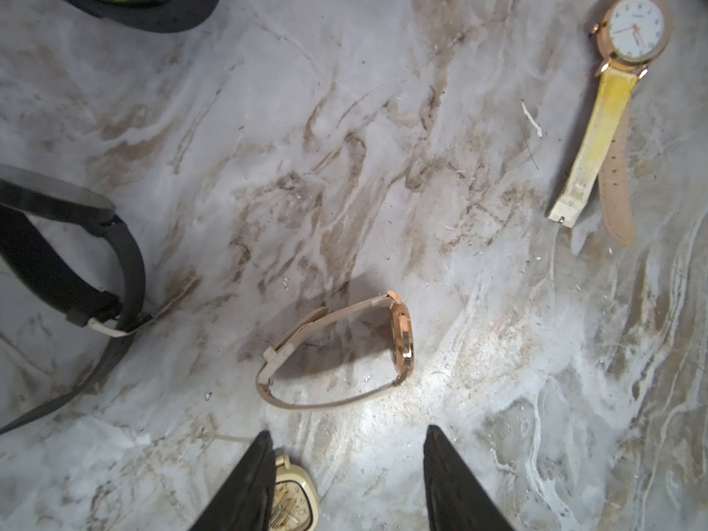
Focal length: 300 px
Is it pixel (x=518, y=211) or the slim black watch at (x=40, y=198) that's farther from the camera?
It would be pixel (x=518, y=211).
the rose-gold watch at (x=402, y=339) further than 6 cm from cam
yes
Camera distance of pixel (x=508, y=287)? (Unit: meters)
Close to 0.156 m.
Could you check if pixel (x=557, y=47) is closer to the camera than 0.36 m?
yes
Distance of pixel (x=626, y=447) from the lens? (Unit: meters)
Roughly 0.168 m from the viewpoint.
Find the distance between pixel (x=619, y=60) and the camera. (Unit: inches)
Around 5.9 in.
